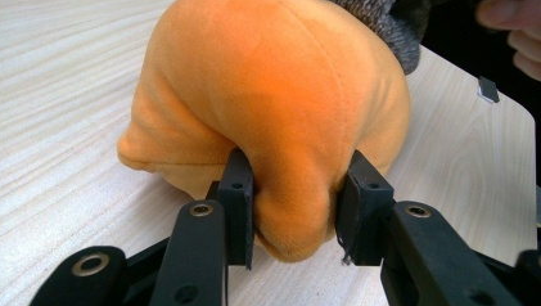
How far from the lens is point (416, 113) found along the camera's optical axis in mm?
271

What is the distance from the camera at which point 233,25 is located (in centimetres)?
7.7

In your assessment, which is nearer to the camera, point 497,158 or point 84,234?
point 84,234

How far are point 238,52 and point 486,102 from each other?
0.360 meters

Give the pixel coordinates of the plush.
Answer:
(280, 95)

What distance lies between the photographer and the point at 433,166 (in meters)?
0.232

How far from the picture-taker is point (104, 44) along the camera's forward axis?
0.214m

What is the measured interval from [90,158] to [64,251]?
52 mm

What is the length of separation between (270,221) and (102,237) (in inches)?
3.93

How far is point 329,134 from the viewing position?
0.256 ft

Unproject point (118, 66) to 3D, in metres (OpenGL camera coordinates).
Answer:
(-0.111, 0.064, -0.204)

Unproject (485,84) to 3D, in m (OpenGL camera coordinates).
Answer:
(0.270, 0.087, -0.348)

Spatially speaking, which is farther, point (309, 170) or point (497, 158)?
point (497, 158)

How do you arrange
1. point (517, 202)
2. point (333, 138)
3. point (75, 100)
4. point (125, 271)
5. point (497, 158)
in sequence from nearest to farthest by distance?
point (125, 271) → point (333, 138) → point (75, 100) → point (517, 202) → point (497, 158)

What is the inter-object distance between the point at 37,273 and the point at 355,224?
135 millimetres

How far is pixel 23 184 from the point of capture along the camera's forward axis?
0.456ft

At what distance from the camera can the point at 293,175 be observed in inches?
3.07

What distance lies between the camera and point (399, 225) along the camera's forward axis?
66 millimetres
